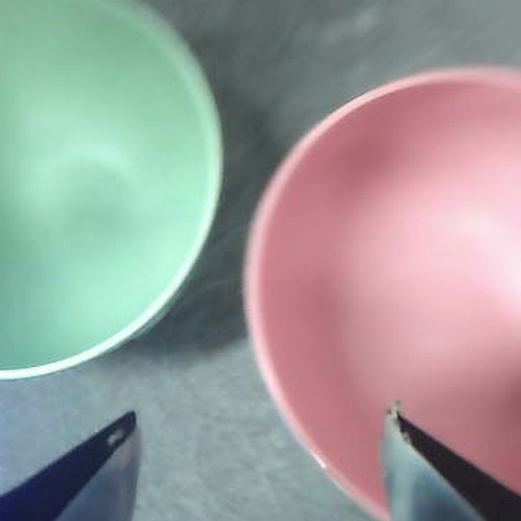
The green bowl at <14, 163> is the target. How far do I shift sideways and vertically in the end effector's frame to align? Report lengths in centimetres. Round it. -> 12 cm left, 3 cm up.
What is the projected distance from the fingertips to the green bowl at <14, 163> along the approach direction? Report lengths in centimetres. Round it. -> About 19 cm.
